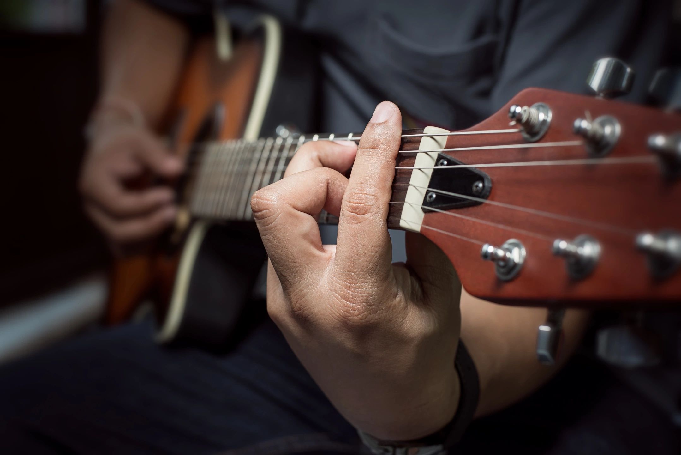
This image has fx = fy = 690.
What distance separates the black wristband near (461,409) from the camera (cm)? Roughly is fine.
About 37 cm

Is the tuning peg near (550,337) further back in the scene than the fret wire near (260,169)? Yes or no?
No

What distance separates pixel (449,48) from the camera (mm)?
About 444 mm

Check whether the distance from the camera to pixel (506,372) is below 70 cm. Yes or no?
Yes

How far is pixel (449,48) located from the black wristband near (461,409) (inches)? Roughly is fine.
About 9 in

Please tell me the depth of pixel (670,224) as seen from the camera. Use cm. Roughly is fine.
About 22 cm

